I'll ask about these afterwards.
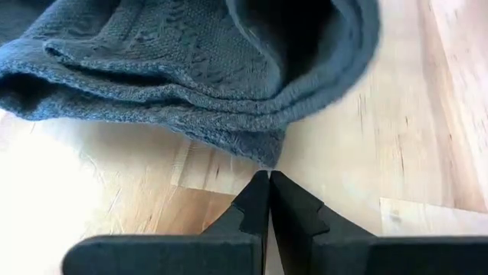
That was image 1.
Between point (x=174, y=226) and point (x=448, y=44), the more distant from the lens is point (x=448, y=44).
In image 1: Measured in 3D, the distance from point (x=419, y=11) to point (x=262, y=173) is 15 cm.
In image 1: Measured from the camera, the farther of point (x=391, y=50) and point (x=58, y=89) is point (x=391, y=50).
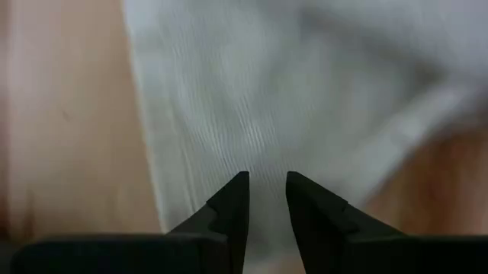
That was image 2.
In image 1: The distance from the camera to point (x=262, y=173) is 10 cm.
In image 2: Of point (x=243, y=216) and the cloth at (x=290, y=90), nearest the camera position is point (x=243, y=216).
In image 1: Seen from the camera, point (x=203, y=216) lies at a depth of 10 cm.
